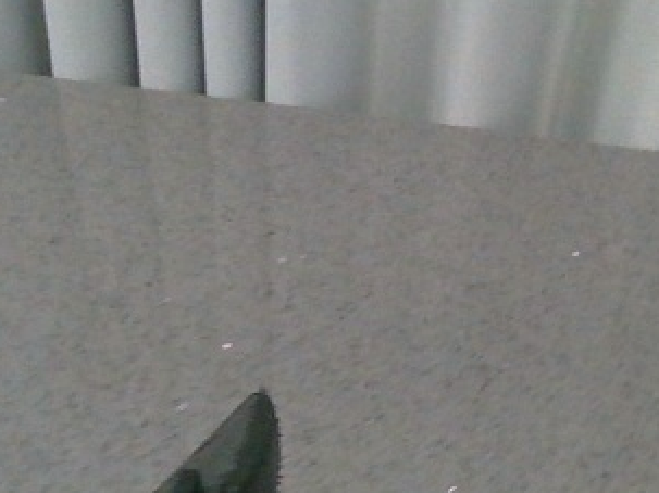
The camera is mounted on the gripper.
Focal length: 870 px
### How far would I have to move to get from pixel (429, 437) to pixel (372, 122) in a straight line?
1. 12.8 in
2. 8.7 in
1

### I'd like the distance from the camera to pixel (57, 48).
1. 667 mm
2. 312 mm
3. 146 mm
1

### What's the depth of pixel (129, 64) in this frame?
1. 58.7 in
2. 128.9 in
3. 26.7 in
3

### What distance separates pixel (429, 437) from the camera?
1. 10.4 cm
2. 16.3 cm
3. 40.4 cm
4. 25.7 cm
3

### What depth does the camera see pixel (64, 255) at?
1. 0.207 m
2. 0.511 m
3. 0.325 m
2

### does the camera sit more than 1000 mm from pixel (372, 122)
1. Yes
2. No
2

